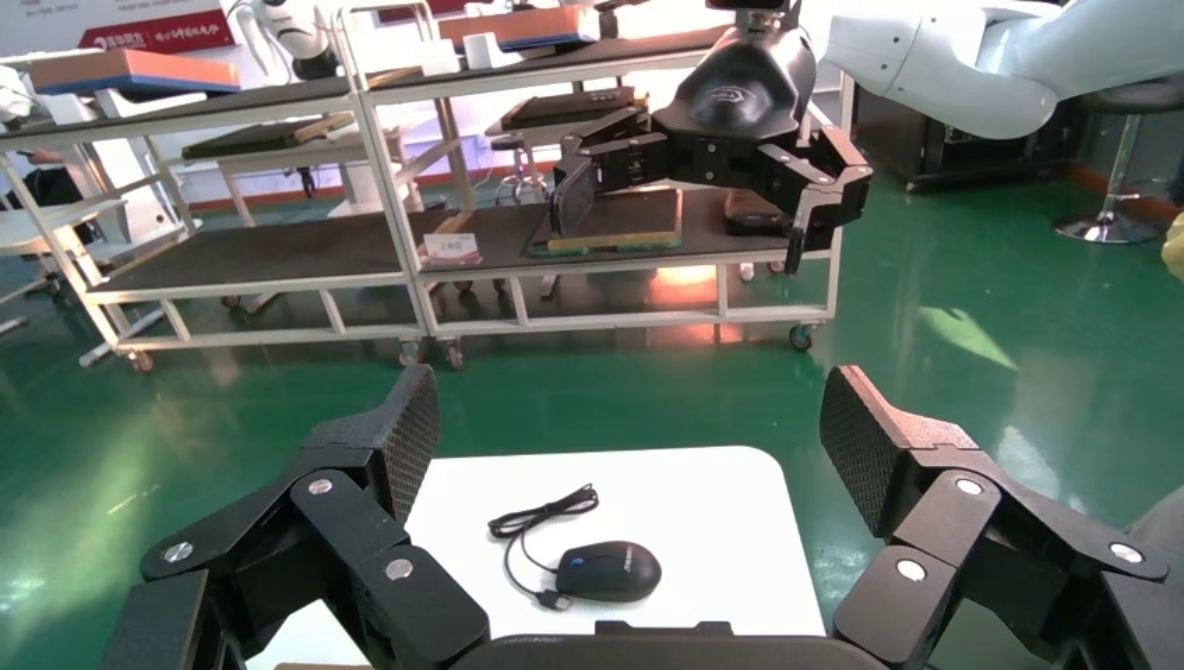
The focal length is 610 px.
Operator: At what distance from the camera does the black mouse appear? Report lengths in feet.
Robot: 2.0 feet
Operator: The box located at (528, 28) from the black mouse located at (610, 571), distance? Report lengths in feet.
Robot: 5.6 feet
Operator: I'd like the distance from the camera to the stool located at (1152, 97). Report lengths in feet.
Robot: 7.9 feet
Operator: Tell me the actual length of the black mouse. Report lengths in feet.
Robot: 0.3 feet
Operator: Can the hand, opened 0.1 feet, get around the black mouse? Yes or no?
Robot: No
Operator: What distance is the box located at (528, 28) from the camera at? Report lengths in feet.
Robot: 5.9 feet
